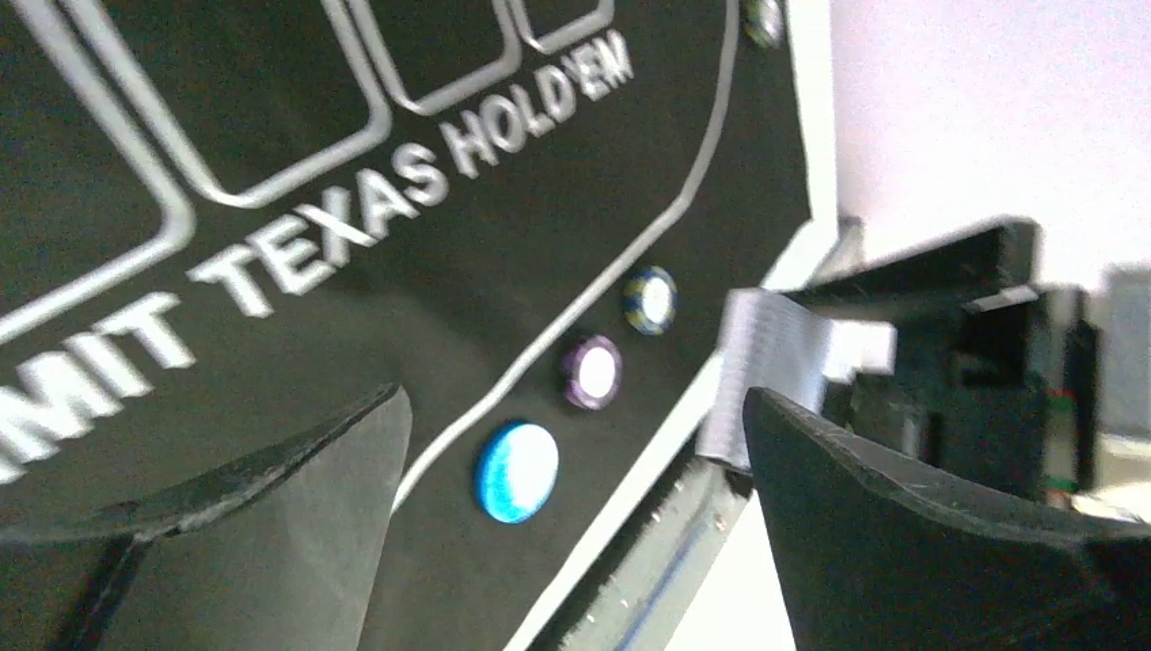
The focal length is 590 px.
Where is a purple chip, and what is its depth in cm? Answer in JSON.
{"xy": [593, 370], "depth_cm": 32.5}
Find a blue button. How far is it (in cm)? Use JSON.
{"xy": [517, 469], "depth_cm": 29.3}
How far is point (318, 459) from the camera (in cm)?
9.8
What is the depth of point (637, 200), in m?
0.354
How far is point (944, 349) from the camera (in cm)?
22.0
